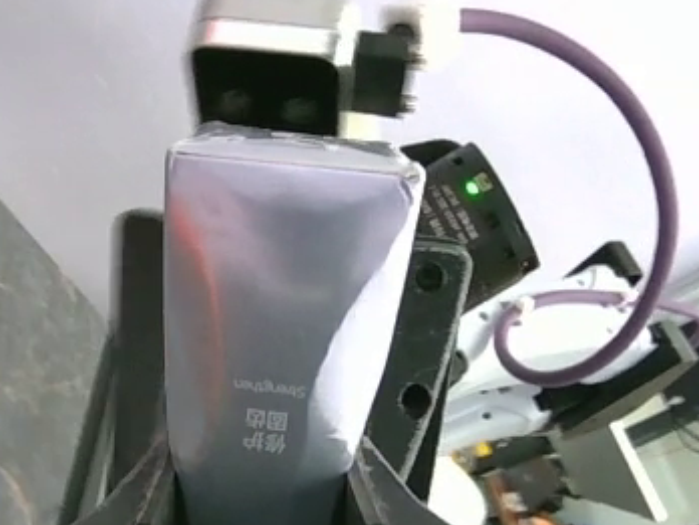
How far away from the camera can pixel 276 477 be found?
4.83 inches

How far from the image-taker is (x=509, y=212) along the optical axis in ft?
0.97

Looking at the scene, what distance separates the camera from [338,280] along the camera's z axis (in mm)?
117

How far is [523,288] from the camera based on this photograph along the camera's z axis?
0.47 metres

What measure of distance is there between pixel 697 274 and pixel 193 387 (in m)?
0.90

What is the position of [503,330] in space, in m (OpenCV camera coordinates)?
(0.081, 0.037, 0.427)

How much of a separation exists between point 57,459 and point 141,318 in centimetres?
42.6

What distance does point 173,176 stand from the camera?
4.54 inches

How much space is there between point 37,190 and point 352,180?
691 millimetres

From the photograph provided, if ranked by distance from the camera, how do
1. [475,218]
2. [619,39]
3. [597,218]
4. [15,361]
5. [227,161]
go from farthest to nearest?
[597,218] → [619,39] → [15,361] → [475,218] → [227,161]

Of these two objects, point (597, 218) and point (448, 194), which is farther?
point (597, 218)

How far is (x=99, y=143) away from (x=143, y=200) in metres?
0.07

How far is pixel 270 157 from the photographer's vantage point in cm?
11.5

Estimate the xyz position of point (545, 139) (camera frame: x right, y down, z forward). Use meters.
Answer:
(0.190, -0.118, 0.812)

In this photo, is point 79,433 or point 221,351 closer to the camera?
point 221,351

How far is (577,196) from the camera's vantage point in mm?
849

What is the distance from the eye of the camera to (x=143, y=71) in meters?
0.71

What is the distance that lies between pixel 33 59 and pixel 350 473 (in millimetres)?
672

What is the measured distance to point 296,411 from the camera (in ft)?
0.40

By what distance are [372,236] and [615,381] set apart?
0.45 meters

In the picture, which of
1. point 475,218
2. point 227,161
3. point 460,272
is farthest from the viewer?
point 475,218

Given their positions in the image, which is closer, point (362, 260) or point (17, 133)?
point (362, 260)

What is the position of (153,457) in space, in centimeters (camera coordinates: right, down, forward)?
(-3.1, 3.1, 12.0)
